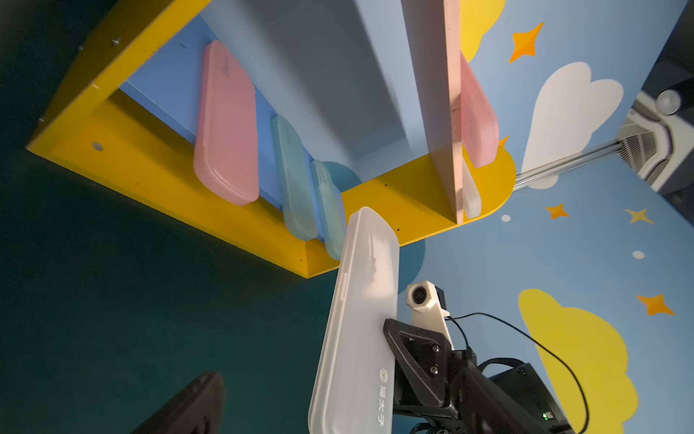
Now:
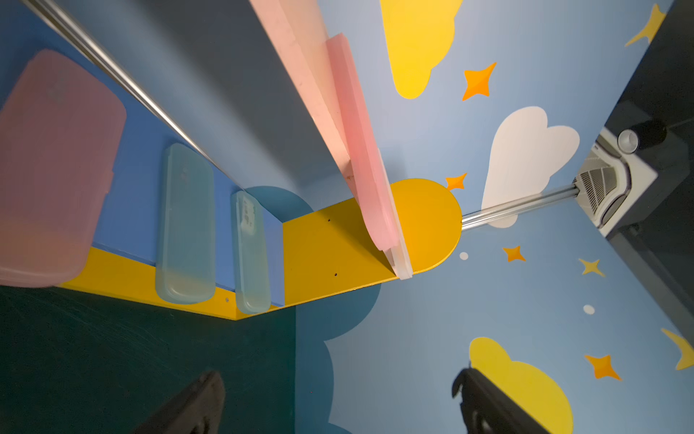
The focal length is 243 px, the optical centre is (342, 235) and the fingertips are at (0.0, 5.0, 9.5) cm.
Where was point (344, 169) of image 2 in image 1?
[453, 102]
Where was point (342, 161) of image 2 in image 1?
[455, 95]
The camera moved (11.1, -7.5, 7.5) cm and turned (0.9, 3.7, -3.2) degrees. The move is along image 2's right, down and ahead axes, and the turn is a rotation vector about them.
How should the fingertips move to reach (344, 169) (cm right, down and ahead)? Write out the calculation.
In image 1: (453, 102)
Lens distortion: small
With the camera's turn undone = (453, 102) rotated by (-0.9, -3.7, 3.2) degrees = (441, 116)
Parallax in x = 441 − 344 = 97 px
Pixels from centre = 441 − 342 = 99 px
Depth = (focal length × move right − pixels from centre × move ahead) ÷ parallax = (243 × 11.1 − 99 × 7.5) ÷ 97 = (2697.3 − 742.5) ÷ 97 = 1954.8 ÷ 97 = 20.2 cm
Right of the camera ≈ 0.2 cm
Down from the camera ≈ -5.1 cm
Offset = (right, down, depth) − fingertips = (0.2, -5.1, 20.2) − (0.0, 5.0, 9.5) = (0.2, -10.1, 10.7) cm
Would the fingertips close on that exact spot? no
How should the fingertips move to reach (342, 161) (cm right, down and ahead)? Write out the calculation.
In image 1: (455, 95)
Lens distortion: small
With the camera's turn undone = (455, 95) rotated by (-0.9, -3.7, 3.2) degrees = (443, 110)
Parallax in x = 443 − 342 = 101 px
Pixels from centre = 443 − 342 = 101 px
Depth = (focal length × move right − pixels from centre × move ahead) ÷ parallax = (243 × 11.1 − 101 × 7.5) ÷ 101 = (2697.3 − 757.5) ÷ 101 = 1939.8 ÷ 101 = 19.2 cm
Right of the camera ≈ 0.0 cm
Down from the camera ≈ -5.5 cm
Offset = (right, down, depth) − fingertips = (0.0, -5.5, 19.2) − (0.0, 5.0, 9.5) = (0.0, -10.5, 9.7) cm
Would the fingertips close on that exact spot? no
